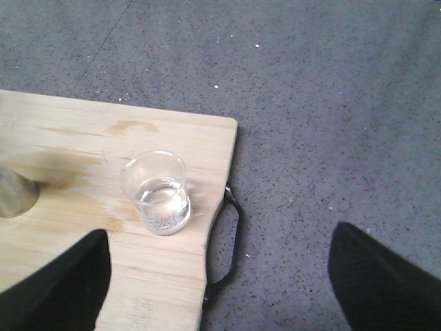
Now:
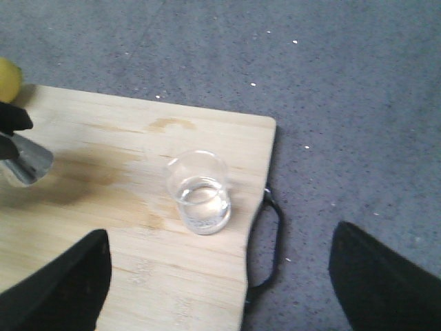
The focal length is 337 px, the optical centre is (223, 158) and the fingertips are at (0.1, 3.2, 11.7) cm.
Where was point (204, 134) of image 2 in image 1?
[166, 135]
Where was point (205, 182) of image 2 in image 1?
[166, 182]
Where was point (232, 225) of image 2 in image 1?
[192, 224]
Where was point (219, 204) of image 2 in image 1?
[179, 204]
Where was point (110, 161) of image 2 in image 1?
[68, 165]
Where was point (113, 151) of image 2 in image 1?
[71, 154]
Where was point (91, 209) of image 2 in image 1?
[48, 215]
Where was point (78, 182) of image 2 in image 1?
[34, 187]
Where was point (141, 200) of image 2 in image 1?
[100, 203]
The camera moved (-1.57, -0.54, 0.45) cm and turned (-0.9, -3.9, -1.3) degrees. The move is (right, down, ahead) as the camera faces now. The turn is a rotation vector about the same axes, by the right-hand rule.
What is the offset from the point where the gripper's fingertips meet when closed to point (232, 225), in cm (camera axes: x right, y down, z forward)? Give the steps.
Match in image 1: (192, 224)
Lens distortion: small
Without the rotation = (192, 224) rotated by (0.9, 3.9, 1.3) degrees = (214, 218)
Disparity in x = 214 − 232 = -18 px
Pixels from centre = 214 − 223 = -9 px
Depth = (focal length × move right − pixels from centre × move ahead) / disparity = (337 × (-1.57) − (-9) × 0.45) / (-18) = (-529.09 − (-4.05)) / (-18) = -525.04 / (-18) = 29.2 cm
Right of the camera = (x − centre x) × depth / focal length = (232 − 223) × 29.2 / 337 = 0.8 cm
Down from the camera = (y − centre y) × depth / focal length = (225 − 158) × 29.2 / 337 = 5.8 cm
Offset = (right, down, depth) − fingertips = (0.8, 5.8, 29.2) − (0.1, 3.2, 11.7) = (0.7, 2.6, 17.5) cm
Between the fingers? no
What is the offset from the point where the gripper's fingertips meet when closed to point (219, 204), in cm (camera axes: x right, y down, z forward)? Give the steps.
Match in image 1: (179, 204)
Lens distortion: small
Without the rotation = (179, 204) rotated by (0.9, 3.9, 1.3) degrees = (201, 198)
Disparity in x = 201 − 219 = -18 px
Pixels from centre = 201 − 223 = -22 px
Depth = (focal length × move right − pixels from centre × move ahead) / disparity = (337 × (-1.57) − (-22) × 0.45) / (-18) = (-529.09 − (-9.9)) / (-18) = -519.19 / (-18) = 28.8 cm
Right of the camera = (x − centre x) × depth / focal length = (219 − 223) × 28.8 / 337 = -0.3 cm
Down from the camera = (y − centre y) × depth / focal length = (204 − 158) × 28.8 / 337 = 3.9 cm
Offset = (right, down, depth) − fingertips = (-0.3, 3.9, 28.8) − (0.1, 3.2, 11.7) = (-0.4, 0.7, 17.1) cm
Between the fingers? no
